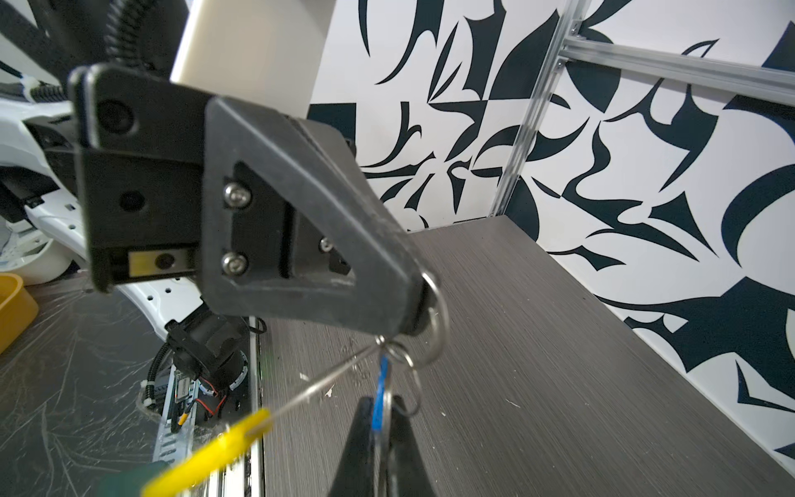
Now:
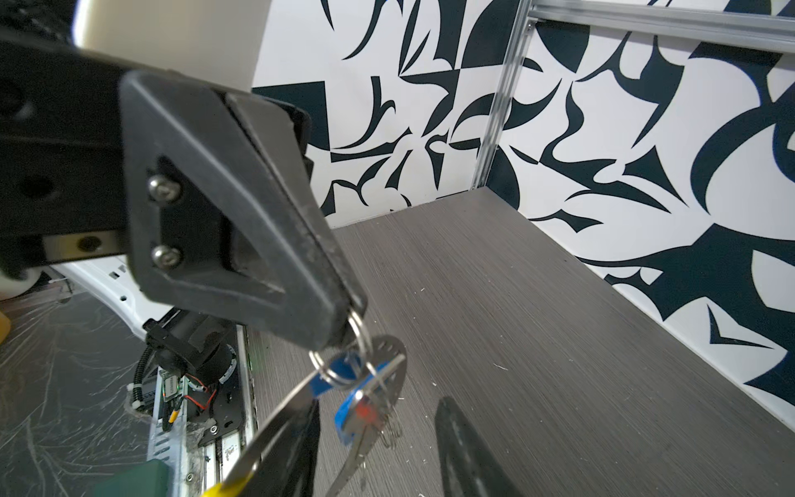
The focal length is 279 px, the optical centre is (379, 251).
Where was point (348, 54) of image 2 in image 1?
[381, 80]
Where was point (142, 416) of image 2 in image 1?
[152, 415]
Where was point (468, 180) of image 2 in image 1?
[487, 207]
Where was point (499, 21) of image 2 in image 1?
[530, 58]
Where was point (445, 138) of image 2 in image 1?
[467, 165]
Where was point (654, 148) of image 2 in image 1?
[683, 194]
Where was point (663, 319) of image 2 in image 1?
[687, 371]
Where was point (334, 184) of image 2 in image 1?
hidden
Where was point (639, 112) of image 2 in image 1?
[669, 157]
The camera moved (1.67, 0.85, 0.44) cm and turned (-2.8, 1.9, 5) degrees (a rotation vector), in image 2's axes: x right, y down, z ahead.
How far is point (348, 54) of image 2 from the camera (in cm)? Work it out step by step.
Match in image 1: (381, 80)
Lens distortion: small, but non-square pixels can throw off triangulation
Depth by eye ≈ 54.1 cm
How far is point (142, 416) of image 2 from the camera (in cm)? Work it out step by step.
Match in image 1: (152, 415)
Lens distortion: small, but non-square pixels can throw off triangulation
Depth by eye ≈ 39.0 cm
